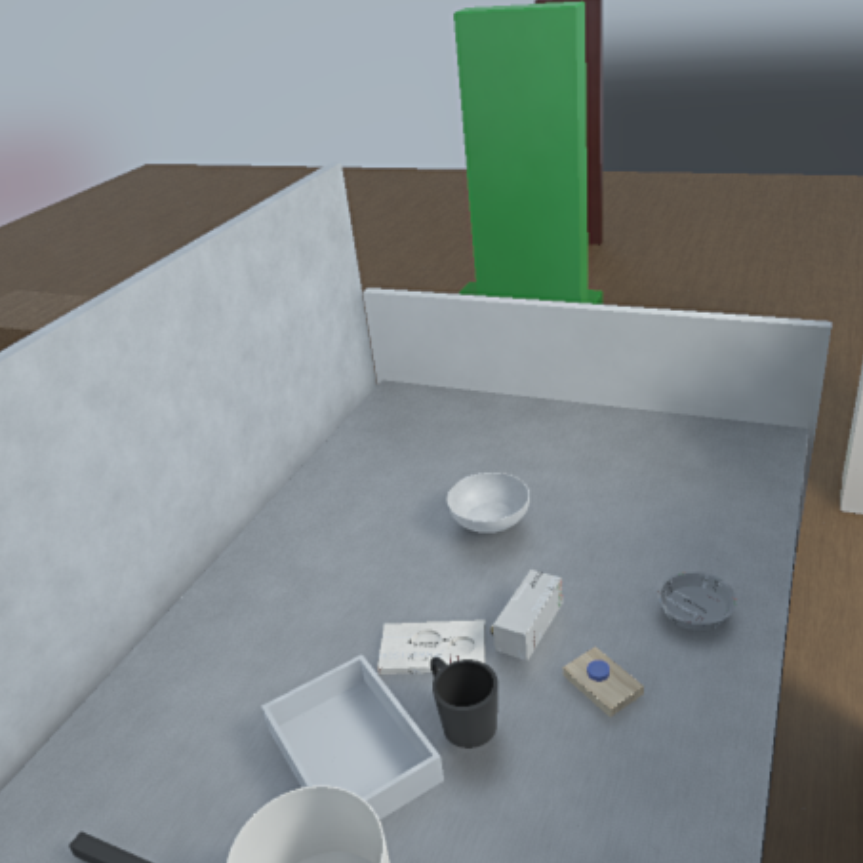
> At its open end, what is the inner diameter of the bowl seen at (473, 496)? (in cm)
11.8 centimeters.
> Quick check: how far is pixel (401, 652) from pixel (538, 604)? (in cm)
17.9 centimeters.
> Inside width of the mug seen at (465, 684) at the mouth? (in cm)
6.3 centimeters.
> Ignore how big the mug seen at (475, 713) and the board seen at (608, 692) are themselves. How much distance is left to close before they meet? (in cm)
9.7 centimeters.
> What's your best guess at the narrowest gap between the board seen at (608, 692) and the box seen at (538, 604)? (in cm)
4.7 centimeters.
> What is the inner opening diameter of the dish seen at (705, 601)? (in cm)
8.8 centimeters.
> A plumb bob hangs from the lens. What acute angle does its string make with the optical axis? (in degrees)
59 degrees.
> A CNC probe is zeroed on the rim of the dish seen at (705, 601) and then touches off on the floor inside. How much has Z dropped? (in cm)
1.6 centimeters.
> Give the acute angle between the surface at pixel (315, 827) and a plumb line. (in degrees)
2 degrees.
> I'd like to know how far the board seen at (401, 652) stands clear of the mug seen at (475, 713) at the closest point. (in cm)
2.8 centimeters.
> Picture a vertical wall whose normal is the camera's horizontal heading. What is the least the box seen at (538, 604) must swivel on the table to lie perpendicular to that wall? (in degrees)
34 degrees.
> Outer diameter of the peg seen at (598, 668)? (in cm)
2.6 centimeters.
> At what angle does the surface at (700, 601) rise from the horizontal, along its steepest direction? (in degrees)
0 degrees.
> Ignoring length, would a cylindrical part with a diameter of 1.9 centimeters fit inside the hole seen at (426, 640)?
Yes.
